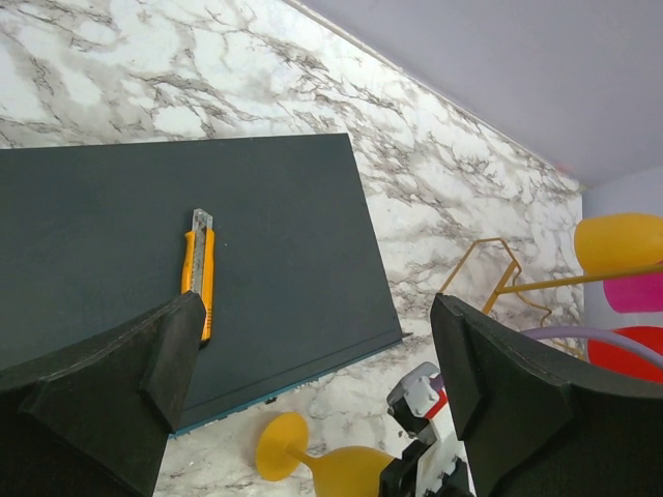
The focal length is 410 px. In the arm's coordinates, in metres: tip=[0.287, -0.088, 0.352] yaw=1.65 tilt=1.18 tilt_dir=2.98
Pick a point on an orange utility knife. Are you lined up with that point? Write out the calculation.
Orange utility knife: pixel (199, 259)
Spot straight below the gripper: (166, 336)
Error right in the image ≈ 0.015 m
Error up in the image ≈ 0.074 m
Image right, in the arm's axes = (cos(yaw), sin(yaw)) = (cos(1.65), sin(1.65)) = (-0.079, 0.997)
Image up, in the arm's axes = (-sin(yaw), cos(yaw)) = (-0.997, -0.079)
Move = error right × image right + error up × image up = 0.015 × (-0.079, 0.997) + 0.074 × (-0.997, -0.079) = (-0.075, 0.009) m
Target = tip + move = (0.287, -0.088) + (-0.075, 0.009) = (0.212, -0.079) m
Distance to move = √((-0.075)² + 0.009²) = 0.076 m
Lined up (within 0.02 m)? 0.076 ≥ 0.02, so no
